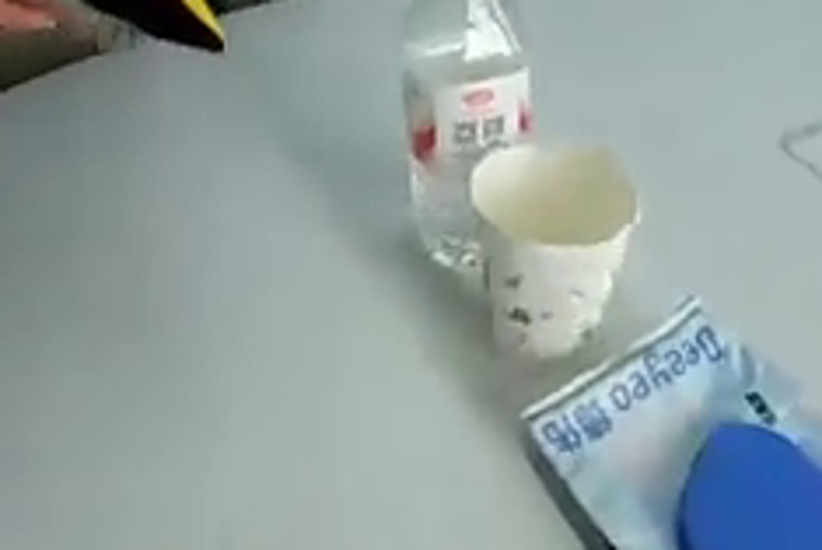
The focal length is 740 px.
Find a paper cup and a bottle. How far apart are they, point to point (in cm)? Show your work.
Paper cup: at (554, 208), depth ≈ 32.9 cm
Bottle: at (466, 85), depth ≈ 31.2 cm
Gap in the image plane ≈ 6.5 cm
Depth gap = 32.9 - 31.2 = 1.7 cm
Distance = √(gap in the image plane² + depth gap²) = √(6.5² + 1.7²) = 6.7 cm
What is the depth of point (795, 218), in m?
0.418
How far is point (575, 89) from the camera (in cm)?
53.7
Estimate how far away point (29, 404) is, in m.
0.314
